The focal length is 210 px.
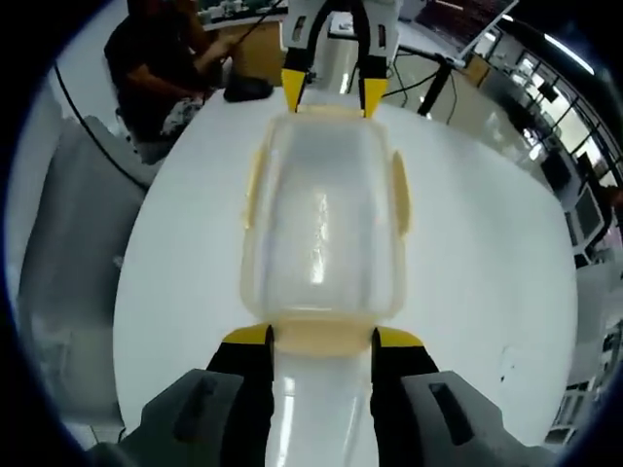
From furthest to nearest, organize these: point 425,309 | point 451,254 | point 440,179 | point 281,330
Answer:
point 440,179, point 451,254, point 425,309, point 281,330

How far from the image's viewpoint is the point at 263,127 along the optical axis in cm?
28.0

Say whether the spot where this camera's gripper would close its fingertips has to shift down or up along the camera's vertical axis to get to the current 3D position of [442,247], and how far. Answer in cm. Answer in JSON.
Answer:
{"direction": "up", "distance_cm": 4.1}

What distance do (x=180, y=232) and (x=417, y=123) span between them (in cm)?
43.5

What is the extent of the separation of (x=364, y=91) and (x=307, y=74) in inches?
2.04

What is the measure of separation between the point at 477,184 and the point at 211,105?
1.719ft

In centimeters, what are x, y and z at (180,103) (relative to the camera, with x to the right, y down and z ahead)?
(-52.3, -50.0, 51.9)

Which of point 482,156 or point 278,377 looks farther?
point 482,156

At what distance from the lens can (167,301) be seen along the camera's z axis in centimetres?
18.1

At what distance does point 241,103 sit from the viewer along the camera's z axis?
304mm

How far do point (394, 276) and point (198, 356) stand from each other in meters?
0.233

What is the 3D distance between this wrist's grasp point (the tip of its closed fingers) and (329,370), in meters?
0.093

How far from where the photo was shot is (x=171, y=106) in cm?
51.0

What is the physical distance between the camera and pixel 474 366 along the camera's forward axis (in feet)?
0.589

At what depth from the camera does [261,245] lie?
210 mm

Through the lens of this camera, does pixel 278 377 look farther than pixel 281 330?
Yes

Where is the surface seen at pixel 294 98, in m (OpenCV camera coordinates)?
(-0.023, -0.121, 0.151)

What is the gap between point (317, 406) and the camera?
16.0cm

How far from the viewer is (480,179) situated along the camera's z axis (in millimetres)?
295

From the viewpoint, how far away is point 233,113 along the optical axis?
29.2 cm

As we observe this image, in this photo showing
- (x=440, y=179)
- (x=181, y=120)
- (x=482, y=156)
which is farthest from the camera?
(x=181, y=120)

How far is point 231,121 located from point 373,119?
0.797ft

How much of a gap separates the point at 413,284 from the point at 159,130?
900mm

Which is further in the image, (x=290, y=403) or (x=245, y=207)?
(x=245, y=207)

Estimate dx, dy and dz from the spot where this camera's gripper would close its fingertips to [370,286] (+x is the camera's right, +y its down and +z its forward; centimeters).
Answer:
(4.0, -0.5, 7.4)

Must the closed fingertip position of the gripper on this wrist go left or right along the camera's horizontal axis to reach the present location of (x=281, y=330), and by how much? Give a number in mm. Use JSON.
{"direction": "left", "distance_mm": 35}

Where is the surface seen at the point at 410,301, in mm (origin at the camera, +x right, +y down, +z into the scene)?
(101, 72, 208)
